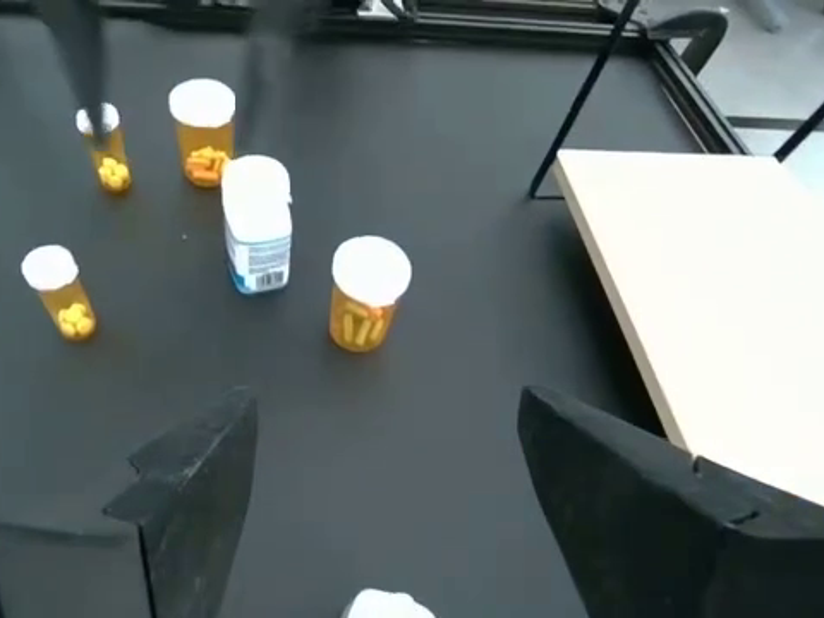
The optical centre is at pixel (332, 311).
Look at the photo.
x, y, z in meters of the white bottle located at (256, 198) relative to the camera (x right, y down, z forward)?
-0.045, -0.066, 0.323
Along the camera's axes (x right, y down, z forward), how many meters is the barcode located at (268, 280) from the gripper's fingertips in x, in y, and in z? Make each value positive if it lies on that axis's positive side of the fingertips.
-0.054, -0.039, 0.265
